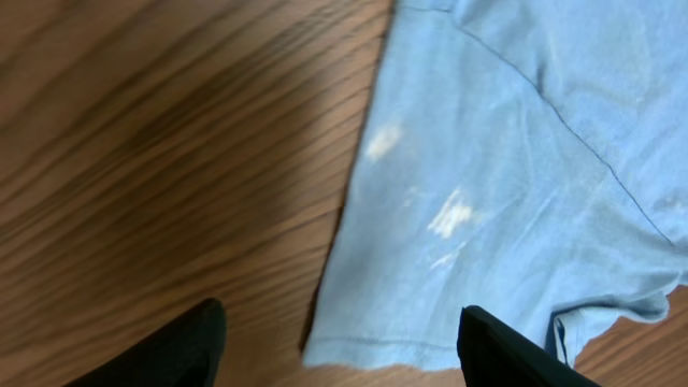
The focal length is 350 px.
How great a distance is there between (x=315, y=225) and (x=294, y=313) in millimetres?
49

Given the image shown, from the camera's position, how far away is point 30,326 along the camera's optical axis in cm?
15.5

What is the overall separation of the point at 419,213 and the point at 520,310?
0.091 meters

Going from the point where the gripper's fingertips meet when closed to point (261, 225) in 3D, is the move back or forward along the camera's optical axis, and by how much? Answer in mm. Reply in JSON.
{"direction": "forward", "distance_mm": 64}

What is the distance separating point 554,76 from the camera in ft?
0.529

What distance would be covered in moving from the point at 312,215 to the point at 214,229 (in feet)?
0.145

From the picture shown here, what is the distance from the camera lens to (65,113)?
5.24 inches

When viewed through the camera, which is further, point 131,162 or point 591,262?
point 591,262

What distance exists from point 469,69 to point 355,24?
5.4cm

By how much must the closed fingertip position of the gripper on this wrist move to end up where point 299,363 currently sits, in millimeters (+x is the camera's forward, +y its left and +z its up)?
(90, 24, -57)

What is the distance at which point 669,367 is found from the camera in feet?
0.777

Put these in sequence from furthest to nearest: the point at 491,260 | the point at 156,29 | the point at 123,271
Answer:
the point at 491,260 > the point at 123,271 > the point at 156,29

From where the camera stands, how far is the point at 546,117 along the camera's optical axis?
16.6 centimetres

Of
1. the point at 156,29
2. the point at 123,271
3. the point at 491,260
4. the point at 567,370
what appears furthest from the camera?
the point at 491,260

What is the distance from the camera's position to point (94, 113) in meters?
0.135

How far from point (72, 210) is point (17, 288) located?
0.146ft

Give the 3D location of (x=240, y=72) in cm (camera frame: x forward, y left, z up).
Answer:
(13.9, 4.2, 4.9)

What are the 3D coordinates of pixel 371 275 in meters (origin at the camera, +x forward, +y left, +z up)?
(0.176, -0.013, -0.041)

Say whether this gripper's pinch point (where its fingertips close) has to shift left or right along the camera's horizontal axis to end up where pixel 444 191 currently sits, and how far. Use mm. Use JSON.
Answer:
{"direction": "right", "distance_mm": 49}

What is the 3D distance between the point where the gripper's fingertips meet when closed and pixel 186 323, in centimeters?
3.9

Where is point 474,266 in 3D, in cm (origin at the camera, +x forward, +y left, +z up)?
(18.5, -6.9, -3.8)

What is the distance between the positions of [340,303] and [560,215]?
0.125 meters

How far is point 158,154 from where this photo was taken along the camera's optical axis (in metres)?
0.143

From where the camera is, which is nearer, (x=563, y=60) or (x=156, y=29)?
(x=156, y=29)

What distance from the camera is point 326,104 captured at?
148 millimetres

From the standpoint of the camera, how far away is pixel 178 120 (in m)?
0.141

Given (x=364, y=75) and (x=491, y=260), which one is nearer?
(x=364, y=75)
